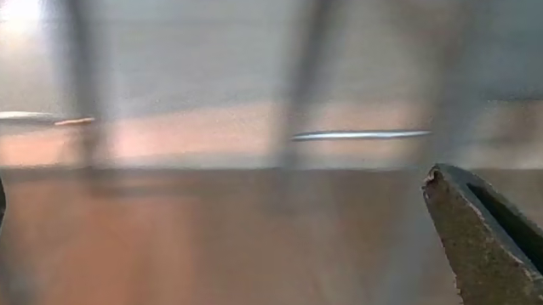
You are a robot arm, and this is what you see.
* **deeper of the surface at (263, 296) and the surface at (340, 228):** the surface at (340, 228)
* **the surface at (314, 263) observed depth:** 36.9 in
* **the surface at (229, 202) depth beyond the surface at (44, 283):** 7.3 in
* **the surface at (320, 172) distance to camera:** 43.9 in
